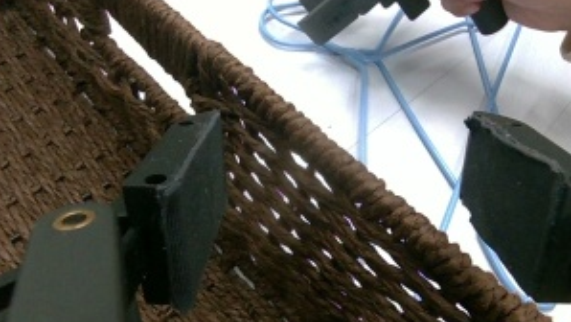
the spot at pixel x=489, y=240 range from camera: 10.5 cm
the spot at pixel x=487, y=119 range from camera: 10.6 cm
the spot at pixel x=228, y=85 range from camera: 14.9 cm
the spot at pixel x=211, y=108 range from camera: 16.6 cm
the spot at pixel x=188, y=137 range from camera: 9.8 cm
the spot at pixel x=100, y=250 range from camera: 6.8 cm
